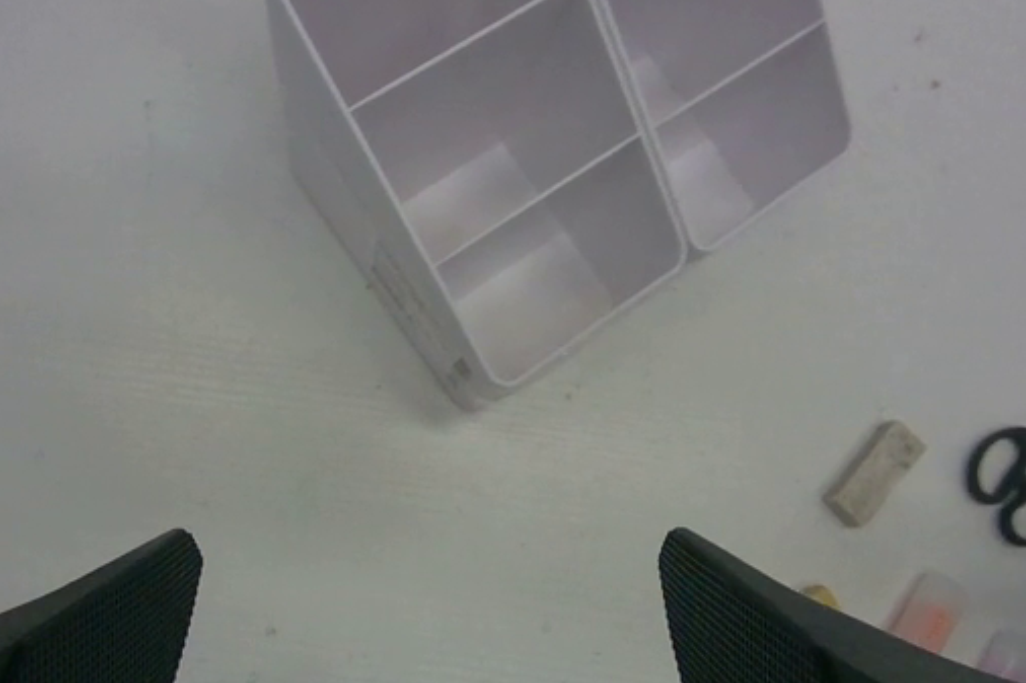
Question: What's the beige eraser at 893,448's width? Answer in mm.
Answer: 23 millimetres

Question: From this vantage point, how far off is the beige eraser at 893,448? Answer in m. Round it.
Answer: 0.38 metres

